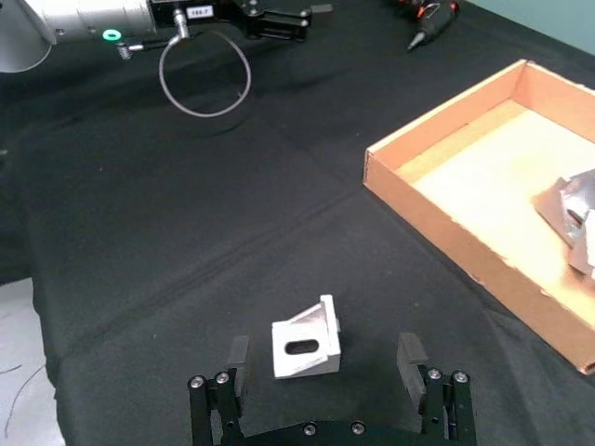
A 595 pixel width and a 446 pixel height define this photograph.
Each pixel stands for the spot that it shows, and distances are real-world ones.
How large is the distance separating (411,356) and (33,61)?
0.358m

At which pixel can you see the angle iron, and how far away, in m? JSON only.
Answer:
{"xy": [306, 341], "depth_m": 0.237}

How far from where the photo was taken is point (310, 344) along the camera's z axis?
23.6cm

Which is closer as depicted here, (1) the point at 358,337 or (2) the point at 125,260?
(1) the point at 358,337

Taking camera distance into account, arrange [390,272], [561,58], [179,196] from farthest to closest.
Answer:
[561,58], [179,196], [390,272]

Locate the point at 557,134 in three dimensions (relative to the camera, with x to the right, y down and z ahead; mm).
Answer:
(244, -84, 339)

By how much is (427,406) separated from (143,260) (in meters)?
0.232

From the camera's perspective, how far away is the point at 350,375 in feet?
0.742

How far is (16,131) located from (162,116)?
0.158 meters

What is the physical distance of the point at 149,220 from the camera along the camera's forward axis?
1.010 feet

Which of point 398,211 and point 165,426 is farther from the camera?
point 398,211

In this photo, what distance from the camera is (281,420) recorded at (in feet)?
0.701

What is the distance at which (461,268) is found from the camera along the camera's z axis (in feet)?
0.866

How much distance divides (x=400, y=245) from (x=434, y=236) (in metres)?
0.026

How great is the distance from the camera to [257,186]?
0.324m

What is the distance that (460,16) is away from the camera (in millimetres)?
481

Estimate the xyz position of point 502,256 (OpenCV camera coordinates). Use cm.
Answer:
(12.7, 2.0, 22.5)

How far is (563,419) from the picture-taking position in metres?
0.206
